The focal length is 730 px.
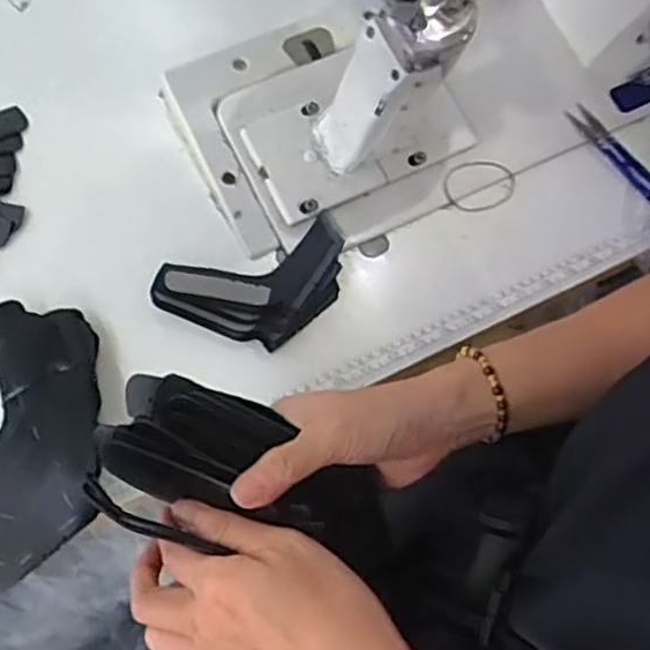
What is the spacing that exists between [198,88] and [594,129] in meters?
0.396

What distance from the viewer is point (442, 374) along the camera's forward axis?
15.33 inches

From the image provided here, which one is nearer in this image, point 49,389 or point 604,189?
point 49,389

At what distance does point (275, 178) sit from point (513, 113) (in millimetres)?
252

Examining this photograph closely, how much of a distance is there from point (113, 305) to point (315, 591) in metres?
0.372

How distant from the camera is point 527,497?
391 mm

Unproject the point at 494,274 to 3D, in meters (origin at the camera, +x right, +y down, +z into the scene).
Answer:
(0.153, -0.048, 0.680)

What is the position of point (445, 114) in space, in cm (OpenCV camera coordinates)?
(11.5, -20.6, 71.1)

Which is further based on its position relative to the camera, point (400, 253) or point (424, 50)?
point (400, 253)

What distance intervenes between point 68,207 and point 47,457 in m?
0.248

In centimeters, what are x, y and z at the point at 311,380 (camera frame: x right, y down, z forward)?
(-1.4, 4.5, 62.1)

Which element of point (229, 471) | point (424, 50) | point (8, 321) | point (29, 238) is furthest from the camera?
point (29, 238)

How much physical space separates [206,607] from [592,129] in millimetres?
617

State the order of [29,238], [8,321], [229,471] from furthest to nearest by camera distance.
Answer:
[29,238], [8,321], [229,471]

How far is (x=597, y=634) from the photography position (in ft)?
0.846

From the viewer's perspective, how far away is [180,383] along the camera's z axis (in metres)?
0.380

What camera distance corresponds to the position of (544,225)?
0.704 meters

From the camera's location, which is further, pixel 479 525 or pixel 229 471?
pixel 479 525

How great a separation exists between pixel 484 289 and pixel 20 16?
1.853ft

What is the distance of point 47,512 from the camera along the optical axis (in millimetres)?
520

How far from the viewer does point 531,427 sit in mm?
409

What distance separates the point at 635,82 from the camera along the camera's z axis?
762 mm

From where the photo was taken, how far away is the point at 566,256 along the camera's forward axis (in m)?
0.696
